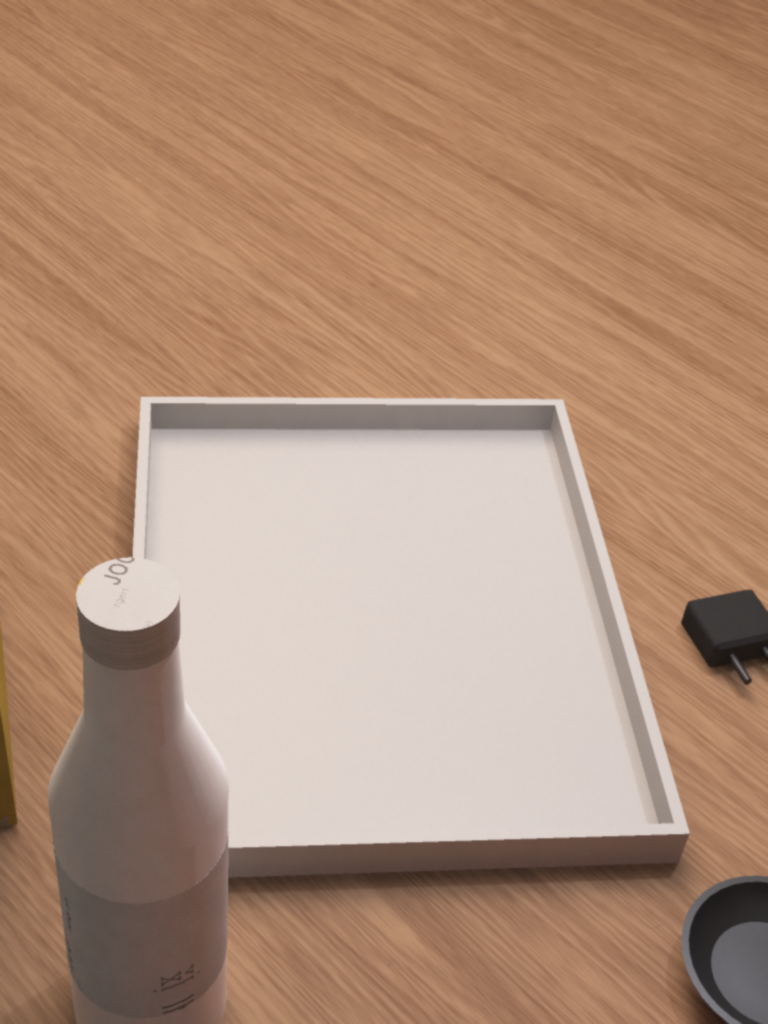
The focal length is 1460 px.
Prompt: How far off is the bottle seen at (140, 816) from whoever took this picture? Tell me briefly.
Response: 0.462 m from the camera.

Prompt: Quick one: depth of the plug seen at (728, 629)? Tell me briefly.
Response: Roughly 0.736 m.

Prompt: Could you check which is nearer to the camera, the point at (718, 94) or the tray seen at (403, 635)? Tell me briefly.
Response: Closer: the tray seen at (403, 635)

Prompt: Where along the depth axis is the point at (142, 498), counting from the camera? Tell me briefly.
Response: 0.768 m.

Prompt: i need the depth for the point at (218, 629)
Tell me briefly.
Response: Its depth is about 0.729 m.

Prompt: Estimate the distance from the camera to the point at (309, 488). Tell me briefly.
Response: The depth is 0.813 m.

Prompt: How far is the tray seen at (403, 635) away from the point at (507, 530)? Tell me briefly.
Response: About 0.101 m, straight-line.

